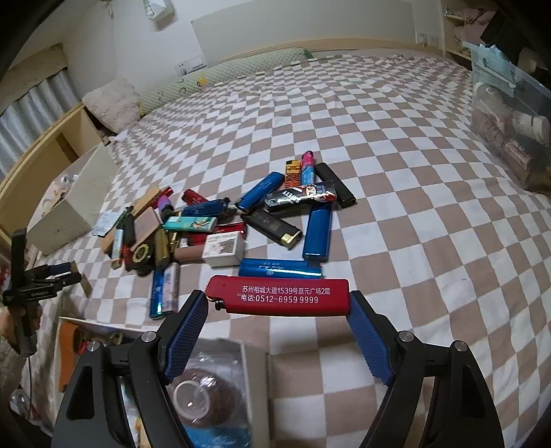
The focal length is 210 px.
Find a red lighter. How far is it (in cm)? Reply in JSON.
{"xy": [279, 296], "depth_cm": 10.8}
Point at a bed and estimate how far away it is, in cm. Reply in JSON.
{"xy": [430, 241], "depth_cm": 17.5}
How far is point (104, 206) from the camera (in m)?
0.420
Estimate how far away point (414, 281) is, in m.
0.159
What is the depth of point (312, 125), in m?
0.354
